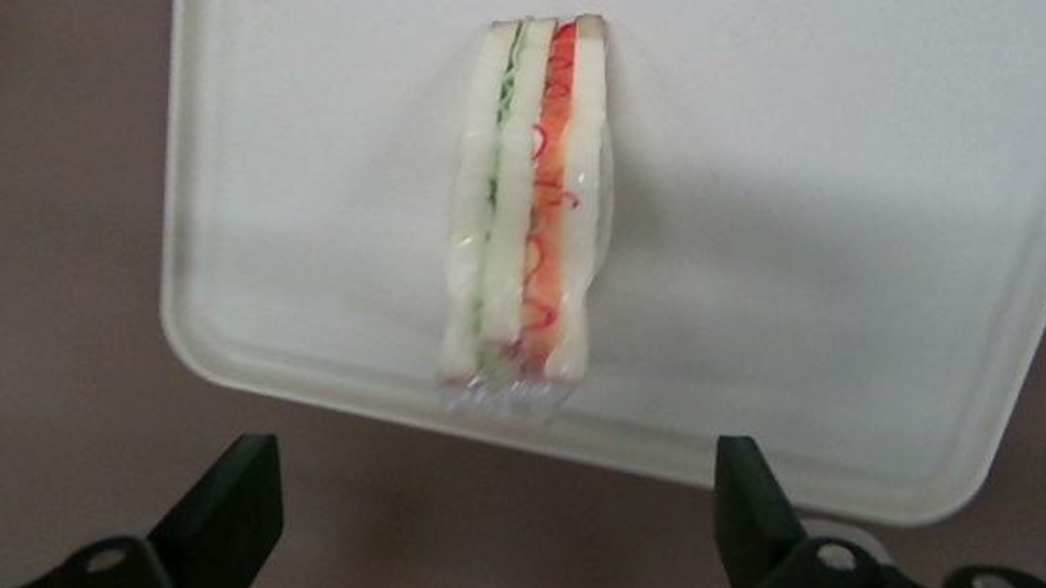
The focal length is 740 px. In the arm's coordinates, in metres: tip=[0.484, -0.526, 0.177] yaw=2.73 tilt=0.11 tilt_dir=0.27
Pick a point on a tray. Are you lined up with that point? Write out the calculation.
Tray: at (857, 123)
Going straight down, the gripper lands at: (543, 303)
Error right in the picture ≈ 0.122 m
Error up in the picture ≈ 0.051 m
Picture right, in the arm's axes = (cos(yaw), sin(yaw)) = (cos(2.73), sin(2.73)) = (-0.916, 0.400)
Picture up, in the arm's axes = (-sin(yaw), cos(yaw)) = (-0.400, -0.916)
Move = error right × picture right + error up × picture up = 0.122 × (-0.916, 0.400) + 0.051 × (-0.400, -0.916) = (-0.132, 0.002) m
Target = tip + move = (0.484, -0.526) + (-0.132, 0.002) = (0.352, -0.524) m
Distance to move = √((-0.132)² + 0.002²) = 0.132 m
Lined up (within 0.02 m)? 0.132 ≥ 0.02, so no
